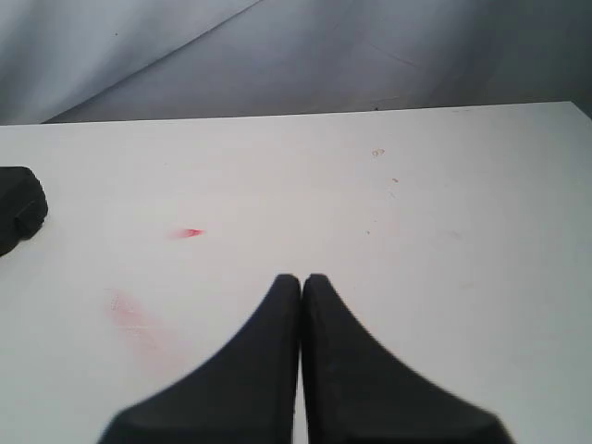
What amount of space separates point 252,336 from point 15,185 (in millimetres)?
447

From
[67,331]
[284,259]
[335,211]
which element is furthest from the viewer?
[335,211]

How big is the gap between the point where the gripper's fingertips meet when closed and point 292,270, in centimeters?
28.6

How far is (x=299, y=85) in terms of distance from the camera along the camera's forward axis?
0.963 meters

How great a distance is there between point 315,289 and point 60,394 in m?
0.292

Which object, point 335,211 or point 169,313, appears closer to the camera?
point 169,313

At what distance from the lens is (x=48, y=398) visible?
31.5cm

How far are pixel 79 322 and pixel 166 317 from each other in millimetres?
71

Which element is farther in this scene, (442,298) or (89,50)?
(89,50)

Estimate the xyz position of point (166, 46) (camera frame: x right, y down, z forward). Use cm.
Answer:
(-26.1, -31.7, 93.0)

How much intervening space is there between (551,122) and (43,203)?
0.614 metres

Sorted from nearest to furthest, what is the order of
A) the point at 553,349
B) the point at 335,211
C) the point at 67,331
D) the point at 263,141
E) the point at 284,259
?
1. the point at 553,349
2. the point at 67,331
3. the point at 284,259
4. the point at 335,211
5. the point at 263,141

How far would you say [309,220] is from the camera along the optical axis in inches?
18.26

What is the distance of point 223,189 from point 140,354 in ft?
0.745

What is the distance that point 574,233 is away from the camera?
16.55 inches

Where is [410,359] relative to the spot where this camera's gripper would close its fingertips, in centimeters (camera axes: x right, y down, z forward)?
(7.9, 7.6, 20.2)

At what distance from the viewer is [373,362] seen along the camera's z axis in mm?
73

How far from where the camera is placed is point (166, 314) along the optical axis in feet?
1.221

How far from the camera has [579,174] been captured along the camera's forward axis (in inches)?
19.67

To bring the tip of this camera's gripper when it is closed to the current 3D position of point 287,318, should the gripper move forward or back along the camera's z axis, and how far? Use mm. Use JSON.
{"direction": "back", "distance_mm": 29}

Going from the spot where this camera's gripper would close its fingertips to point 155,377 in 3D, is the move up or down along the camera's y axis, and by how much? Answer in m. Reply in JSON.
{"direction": "down", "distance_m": 0.089}

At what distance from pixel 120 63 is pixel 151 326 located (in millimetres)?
749

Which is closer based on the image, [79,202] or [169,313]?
[169,313]

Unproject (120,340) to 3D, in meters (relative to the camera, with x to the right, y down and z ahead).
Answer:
(-0.134, 0.106, 0.353)

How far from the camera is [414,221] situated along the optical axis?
449mm

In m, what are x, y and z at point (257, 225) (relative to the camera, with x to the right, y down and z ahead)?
(-0.038, 0.022, 0.463)

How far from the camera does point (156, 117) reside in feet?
3.365
